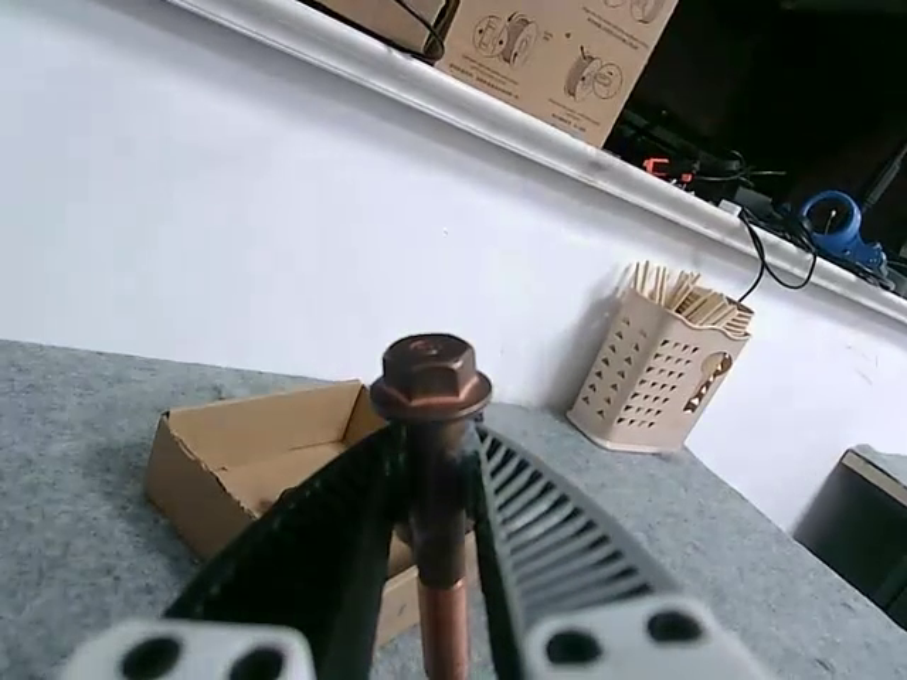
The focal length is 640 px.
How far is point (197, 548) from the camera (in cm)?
32.5
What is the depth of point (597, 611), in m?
0.08
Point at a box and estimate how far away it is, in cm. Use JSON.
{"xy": [564, 60], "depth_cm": 52.1}
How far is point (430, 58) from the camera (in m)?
0.45
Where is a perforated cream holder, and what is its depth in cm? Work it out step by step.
Location: (656, 374)
Edges: (622, 450), (684, 320)
Span in the image = sqrt((684 - 622)^2 + (450 - 320)^2) = 144 px
Real span: about 14.9 cm
Depth = focal length * real span / span in the image = 640 * 14.9 / 144 = 66.2 cm
